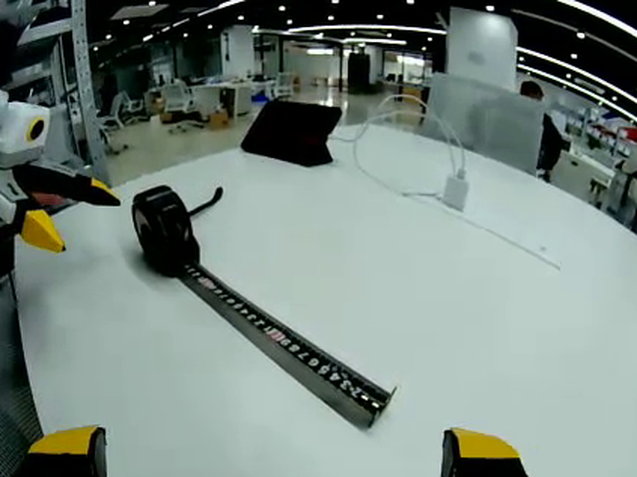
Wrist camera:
Operator: distance camera the case at pixel (164, 229)
a: 0.291 metres
b: 0.140 metres
Robot: a: 0.291 metres
Operator: Which is further off, the point at (88, 449) or the point at (219, 357)?
a: the point at (88, 449)
b: the point at (219, 357)
Robot: b: the point at (219, 357)
Operator: If I'm looking through this camera, how far away is the point at (172, 468)?
a: 0.481 metres
b: 0.262 metres
c: 0.143 metres
Robot: c: 0.143 metres
Operator: Can you tell me whether the point at (300, 206) or the point at (110, 77) is closer to the camera?
a: the point at (300, 206)
b: the point at (110, 77)
Robot: a: the point at (300, 206)
Operator: Depth reading at the point at (145, 345)?
a: 0.374 metres
b: 0.228 metres
c: 0.615 metres
Robot: b: 0.228 metres
Operator: Depth to the point at (190, 358), please.
a: 0.908 metres
b: 0.449 metres
c: 0.222 metres
Robot: c: 0.222 metres
